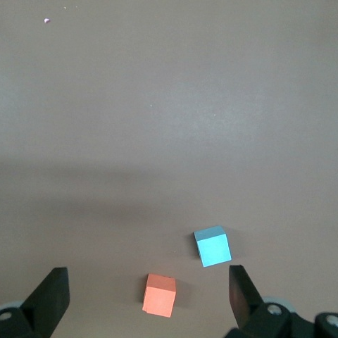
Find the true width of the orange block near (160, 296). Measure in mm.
Around 65 millimeters, I'd say.

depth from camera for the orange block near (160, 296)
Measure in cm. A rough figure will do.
Somewhere near 57 centimeters.

